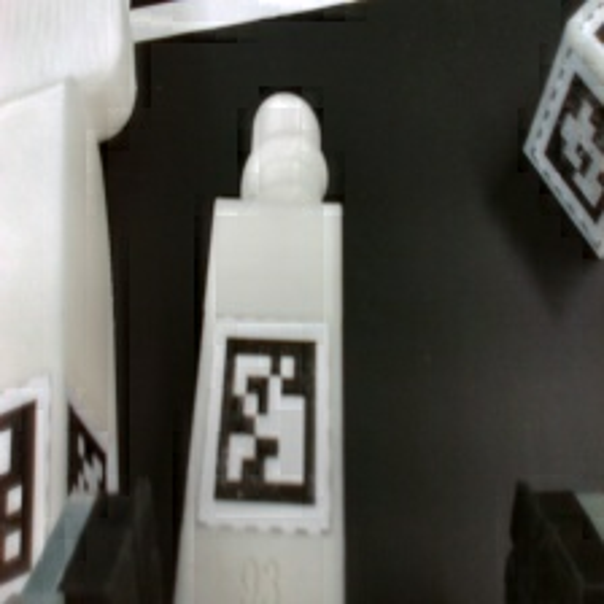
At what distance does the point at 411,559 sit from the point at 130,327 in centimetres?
8.6

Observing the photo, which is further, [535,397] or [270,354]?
[535,397]

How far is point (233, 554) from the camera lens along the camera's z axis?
0.08 metres

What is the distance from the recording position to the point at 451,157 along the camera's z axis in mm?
143

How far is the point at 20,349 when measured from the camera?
9.0 cm

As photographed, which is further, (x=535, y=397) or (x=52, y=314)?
(x=535, y=397)

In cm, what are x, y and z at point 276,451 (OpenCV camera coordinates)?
(-0.6, 1.7, 8.3)

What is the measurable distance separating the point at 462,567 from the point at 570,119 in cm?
8.1

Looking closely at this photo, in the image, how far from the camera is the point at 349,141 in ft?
0.48

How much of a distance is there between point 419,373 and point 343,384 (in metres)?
0.02

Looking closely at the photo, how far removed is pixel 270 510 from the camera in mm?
79

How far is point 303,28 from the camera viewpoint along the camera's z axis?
161mm

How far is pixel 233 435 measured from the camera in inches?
3.29

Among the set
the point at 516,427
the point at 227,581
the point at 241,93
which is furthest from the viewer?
the point at 241,93

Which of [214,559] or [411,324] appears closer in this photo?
[214,559]

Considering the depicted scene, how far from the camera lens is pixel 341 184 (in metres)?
0.14

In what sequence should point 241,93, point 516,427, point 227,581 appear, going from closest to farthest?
point 227,581
point 516,427
point 241,93

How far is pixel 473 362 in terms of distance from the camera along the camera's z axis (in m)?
0.12

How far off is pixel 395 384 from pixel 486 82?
0.252 ft

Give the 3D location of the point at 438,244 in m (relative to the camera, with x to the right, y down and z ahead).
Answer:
(0.041, -0.009, 0.134)

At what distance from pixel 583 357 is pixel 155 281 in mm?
126

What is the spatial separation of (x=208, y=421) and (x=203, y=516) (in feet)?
0.03

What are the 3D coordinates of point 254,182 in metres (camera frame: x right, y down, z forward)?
(-0.013, -0.017, 0.110)
